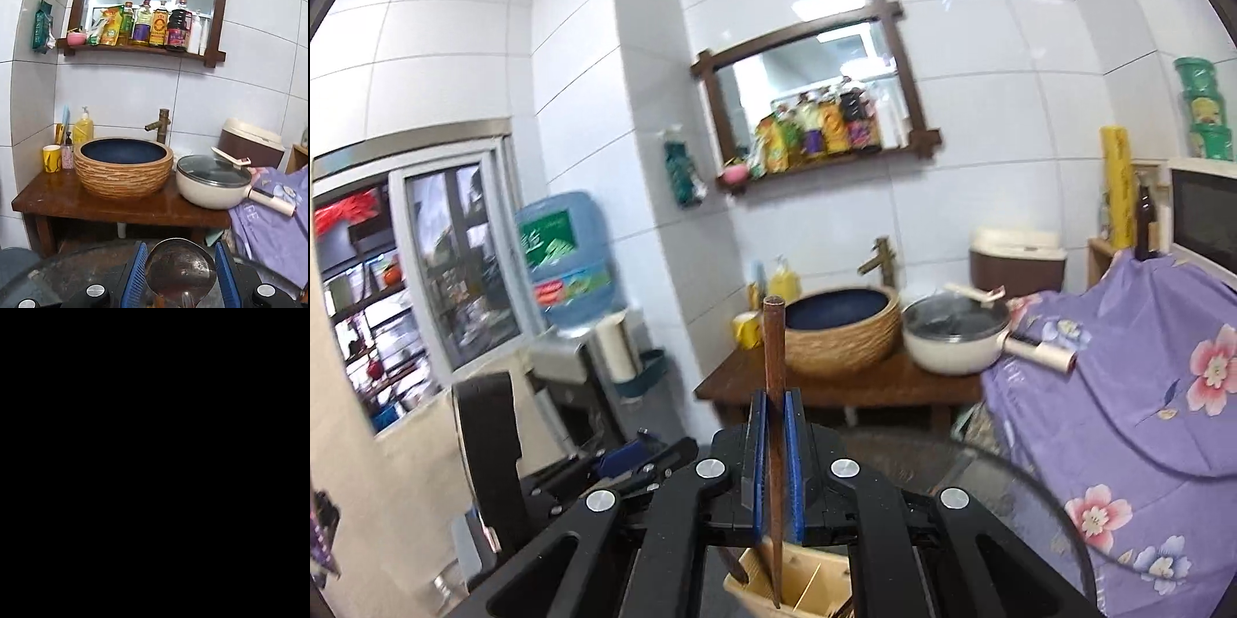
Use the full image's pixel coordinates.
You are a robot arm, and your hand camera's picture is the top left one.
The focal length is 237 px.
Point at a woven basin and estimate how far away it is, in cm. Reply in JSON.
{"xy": [123, 167], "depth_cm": 72.1}
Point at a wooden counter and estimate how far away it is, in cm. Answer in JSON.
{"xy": [59, 196], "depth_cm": 77.4}
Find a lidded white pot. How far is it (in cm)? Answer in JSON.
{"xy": [213, 181], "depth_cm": 78.2}
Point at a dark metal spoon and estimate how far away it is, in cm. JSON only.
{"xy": [181, 271], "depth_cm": 11.4}
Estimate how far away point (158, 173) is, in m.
0.81
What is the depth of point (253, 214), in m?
0.82
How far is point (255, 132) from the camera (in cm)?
96.6
